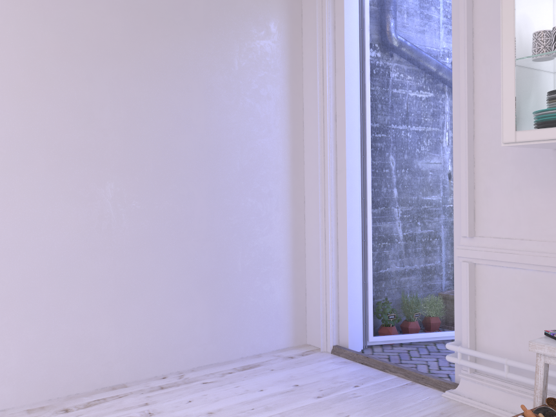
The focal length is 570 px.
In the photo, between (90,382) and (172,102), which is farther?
(172,102)

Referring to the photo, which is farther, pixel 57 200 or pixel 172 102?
pixel 172 102

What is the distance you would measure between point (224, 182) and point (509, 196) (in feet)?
5.54

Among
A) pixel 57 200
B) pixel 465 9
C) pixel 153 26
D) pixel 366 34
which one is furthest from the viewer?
pixel 366 34

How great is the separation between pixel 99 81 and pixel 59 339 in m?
1.39

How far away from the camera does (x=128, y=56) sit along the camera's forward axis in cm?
320

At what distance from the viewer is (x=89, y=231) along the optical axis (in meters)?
3.10

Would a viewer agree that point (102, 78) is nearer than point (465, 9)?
No

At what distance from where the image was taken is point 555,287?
2.50 meters

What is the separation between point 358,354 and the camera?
139 inches

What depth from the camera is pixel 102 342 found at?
3.15 m

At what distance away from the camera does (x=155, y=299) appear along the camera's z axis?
10.9 ft

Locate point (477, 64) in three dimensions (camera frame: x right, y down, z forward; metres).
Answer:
(0.98, -0.71, 2.78)

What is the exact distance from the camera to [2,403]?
2.87 meters

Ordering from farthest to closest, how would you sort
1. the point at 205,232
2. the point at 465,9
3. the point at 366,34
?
the point at 366,34, the point at 205,232, the point at 465,9

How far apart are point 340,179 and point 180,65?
1.22 metres

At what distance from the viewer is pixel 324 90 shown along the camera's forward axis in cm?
370

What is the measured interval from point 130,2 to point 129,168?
3.06ft

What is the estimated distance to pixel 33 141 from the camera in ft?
9.60

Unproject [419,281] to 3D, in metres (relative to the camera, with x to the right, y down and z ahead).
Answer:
(0.96, 0.50, 3.87)

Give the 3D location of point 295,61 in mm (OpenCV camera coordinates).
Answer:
(121, -1000, 3875)

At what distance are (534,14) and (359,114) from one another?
169 centimetres

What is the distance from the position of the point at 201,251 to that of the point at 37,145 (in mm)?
1108
